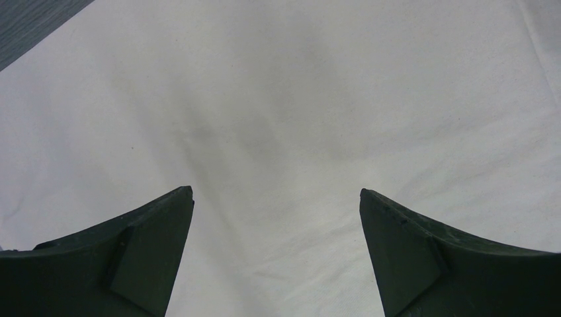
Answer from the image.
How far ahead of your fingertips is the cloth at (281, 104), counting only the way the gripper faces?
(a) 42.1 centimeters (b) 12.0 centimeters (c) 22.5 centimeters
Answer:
(b)
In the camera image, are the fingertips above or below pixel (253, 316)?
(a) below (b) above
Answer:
(b)
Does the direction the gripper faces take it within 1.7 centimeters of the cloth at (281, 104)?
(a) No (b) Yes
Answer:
(a)
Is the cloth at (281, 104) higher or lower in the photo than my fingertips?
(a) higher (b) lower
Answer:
(a)
